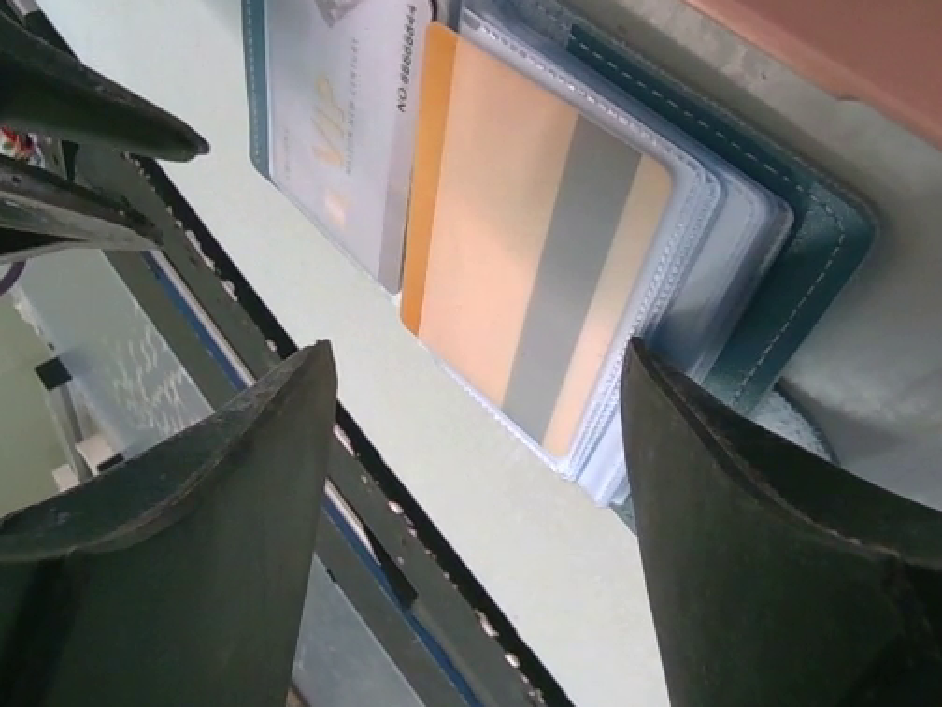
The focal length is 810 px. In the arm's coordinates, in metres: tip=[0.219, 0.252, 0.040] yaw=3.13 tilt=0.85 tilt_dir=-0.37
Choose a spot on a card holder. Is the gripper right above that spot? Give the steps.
Card holder: pixel (827, 240)
Spot straight below the gripper: (547, 316)
Offset right in the image ≈ 0.046 m
Offset up in the image ≈ 0.038 m
Image right, in the arm's axes = (cos(yaw), sin(yaw)) = (cos(3.13), sin(3.13)) = (-1.000, 0.012)
Image up, in the arm's axes = (-sin(yaw), cos(yaw)) = (-0.012, -1.000)
Move = offset right * image right + offset up * image up = 0.046 * (-1.000, 0.012) + 0.038 * (-0.012, -1.000) = (-0.046, -0.037) m
Goal = tip + move = (0.219, 0.252) + (-0.046, -0.037) = (0.173, 0.215) m
Length of the move = sqrt((-0.046)^2 + (-0.037)^2) = 0.059 m
Lined up (within 0.02 m)? 0.059 >= 0.02, so no
